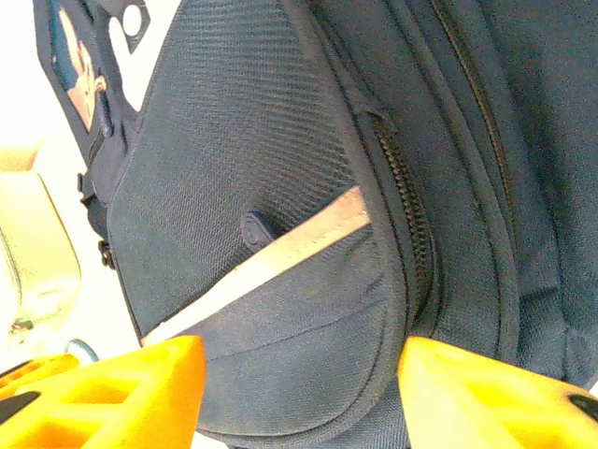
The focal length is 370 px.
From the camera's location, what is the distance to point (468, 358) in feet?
0.25

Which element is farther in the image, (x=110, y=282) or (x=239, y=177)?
(x=110, y=282)

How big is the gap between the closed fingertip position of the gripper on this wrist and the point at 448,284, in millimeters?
46

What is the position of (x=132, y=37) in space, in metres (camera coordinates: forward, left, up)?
(0.187, 0.084, 0.095)

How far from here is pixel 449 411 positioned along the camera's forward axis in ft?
0.21

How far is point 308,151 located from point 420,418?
0.07 meters

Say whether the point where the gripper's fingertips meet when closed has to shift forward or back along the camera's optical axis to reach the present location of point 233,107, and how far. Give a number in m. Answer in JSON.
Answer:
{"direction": "forward", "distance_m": 0.029}

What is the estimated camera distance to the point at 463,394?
6.4 cm

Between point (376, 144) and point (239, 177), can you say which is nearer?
point (376, 144)

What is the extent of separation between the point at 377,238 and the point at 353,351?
0.04 metres

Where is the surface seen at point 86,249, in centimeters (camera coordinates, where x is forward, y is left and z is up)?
(52.5, 30.3, -3.8)

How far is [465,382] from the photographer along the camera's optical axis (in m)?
0.07

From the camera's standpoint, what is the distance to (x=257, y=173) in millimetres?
124

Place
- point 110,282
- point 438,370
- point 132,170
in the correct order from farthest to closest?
point 110,282 > point 132,170 > point 438,370

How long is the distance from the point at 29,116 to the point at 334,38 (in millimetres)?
633

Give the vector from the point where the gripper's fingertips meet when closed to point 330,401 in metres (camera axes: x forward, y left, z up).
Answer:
(0.018, -0.009, -0.021)

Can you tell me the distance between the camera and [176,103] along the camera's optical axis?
0.485 feet

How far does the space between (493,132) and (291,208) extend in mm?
64

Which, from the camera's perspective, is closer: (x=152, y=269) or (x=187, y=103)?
(x=187, y=103)

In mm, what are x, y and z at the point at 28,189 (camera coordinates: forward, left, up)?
(562, 415, 52)

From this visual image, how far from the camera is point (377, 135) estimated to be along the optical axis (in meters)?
0.09

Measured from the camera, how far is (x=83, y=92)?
0.910ft

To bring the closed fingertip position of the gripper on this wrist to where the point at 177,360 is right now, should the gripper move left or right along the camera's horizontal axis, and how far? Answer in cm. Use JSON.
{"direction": "left", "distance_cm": 2.7}

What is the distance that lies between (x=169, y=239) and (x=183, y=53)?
92 millimetres

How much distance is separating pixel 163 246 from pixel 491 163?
15.8 centimetres

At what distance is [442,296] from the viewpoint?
10.4 cm

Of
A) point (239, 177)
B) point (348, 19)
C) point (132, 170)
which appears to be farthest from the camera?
point (132, 170)
